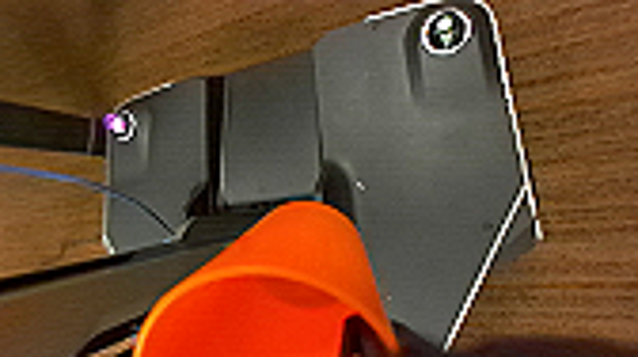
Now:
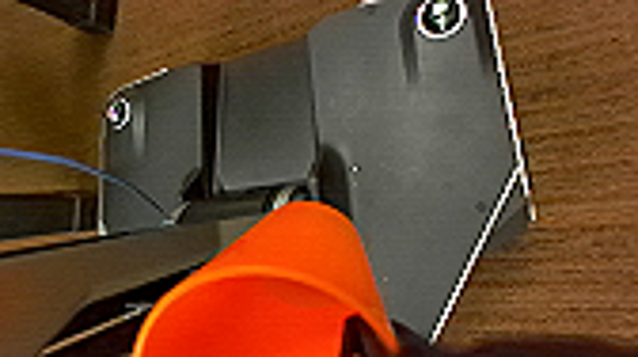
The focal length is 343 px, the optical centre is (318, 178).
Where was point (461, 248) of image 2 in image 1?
[469, 266]
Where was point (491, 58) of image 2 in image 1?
[495, 72]
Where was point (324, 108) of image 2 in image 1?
[329, 123]
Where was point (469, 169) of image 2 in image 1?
[475, 186]
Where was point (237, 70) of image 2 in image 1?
[241, 84]
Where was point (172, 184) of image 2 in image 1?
[176, 199]
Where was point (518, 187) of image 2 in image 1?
[525, 206]
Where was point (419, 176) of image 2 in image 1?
[425, 193]
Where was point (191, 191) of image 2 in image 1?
[196, 206]
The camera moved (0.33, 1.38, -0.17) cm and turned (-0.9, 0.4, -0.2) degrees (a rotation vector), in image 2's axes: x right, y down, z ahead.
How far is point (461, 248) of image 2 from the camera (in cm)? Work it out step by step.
Same point in image 1: (469, 266)
Lens distortion: small
Without the rotation = (469, 266) rotated by (0.9, -0.4, 0.2) degrees = (465, 261)
Disparity in y = 261 − 248 = 13 px
Pixels from centre = 261 − 178 = 83 px
Depth = (focal length × move down − pixels from centre × move ahead) ÷ disparity = (343 × 1.38 − 83 × (-0.17)) ÷ 13 = (473.34 − (-14.11)) ÷ 13 = 487.45 ÷ 13 = 37.5 cm
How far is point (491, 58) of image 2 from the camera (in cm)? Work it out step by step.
Same point in image 1: (495, 72)
Lens distortion: small
Without the rotation = (495, 72) rotated by (0.9, -0.4, 0.2) degrees = (493, 67)
Disparity in y = 67 − 58 = 9 px, too small to triangulate
Estimated depth ≈ 38.7 cm
